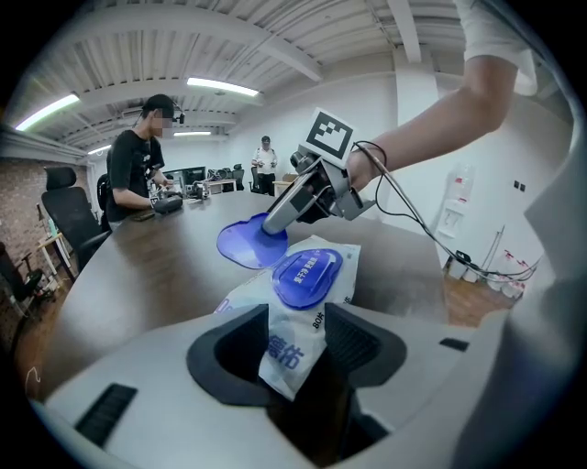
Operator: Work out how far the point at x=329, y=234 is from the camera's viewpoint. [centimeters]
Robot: 32.7
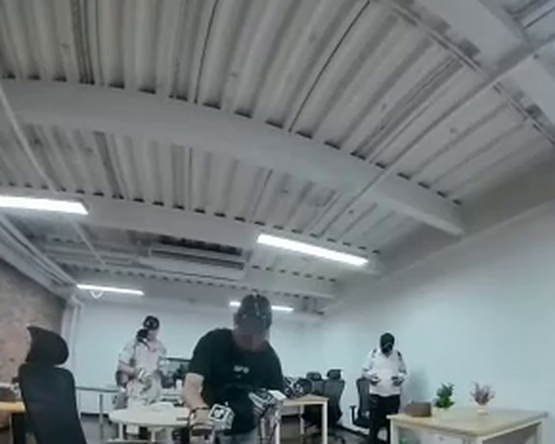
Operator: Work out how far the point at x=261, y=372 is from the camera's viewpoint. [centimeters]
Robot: 137.9
